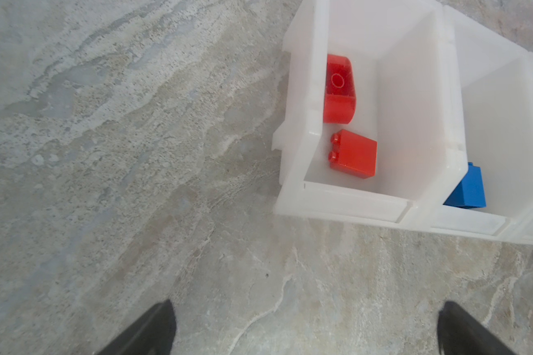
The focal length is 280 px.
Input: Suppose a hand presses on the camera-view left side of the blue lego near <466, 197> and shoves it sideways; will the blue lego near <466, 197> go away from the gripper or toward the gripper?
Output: away from the gripper
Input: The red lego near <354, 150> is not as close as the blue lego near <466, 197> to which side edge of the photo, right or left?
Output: right
